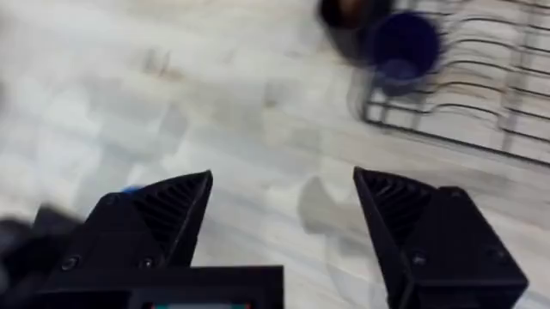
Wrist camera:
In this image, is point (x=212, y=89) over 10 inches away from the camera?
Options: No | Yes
Yes
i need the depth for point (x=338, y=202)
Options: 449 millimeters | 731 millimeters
449 millimeters
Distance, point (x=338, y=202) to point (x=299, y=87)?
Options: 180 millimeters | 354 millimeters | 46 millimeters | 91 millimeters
180 millimeters
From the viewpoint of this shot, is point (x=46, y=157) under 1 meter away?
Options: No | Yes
Yes
